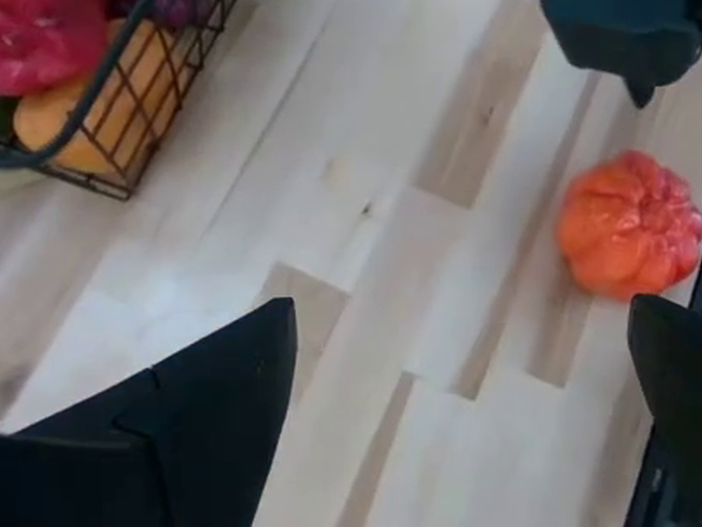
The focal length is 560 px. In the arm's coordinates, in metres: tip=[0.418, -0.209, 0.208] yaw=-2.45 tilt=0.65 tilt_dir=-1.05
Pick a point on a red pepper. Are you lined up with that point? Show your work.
Red pepper: at (9, 0)
Where the gripper would land, going straight down: (383, 368)
Gap right in the picture ≈ -0.166 m
Gap up in the picture ≈ 0.144 m
Picture right, in the arm's axes = (cos(yaw), sin(yaw)) = (cos(-2.45), sin(-2.45)) = (-0.770, -0.638)
Picture up, in the arm's axes = (-sin(yaw), cos(yaw)) = (0.638, -0.770)
Move = gap right · picture right + gap up · picture up = -0.166 · (-0.770, -0.638) + 0.144 · (0.638, -0.770) = (0.220, -0.005) m
Goal = tip + move = (0.418, -0.209) + (0.220, -0.005) = (0.638, -0.214) m
Length of the move = √(0.220² + (-0.005)²) = 0.220 m
Lined up (within 0.02 m)? 0.220 ≥ 0.02, so no
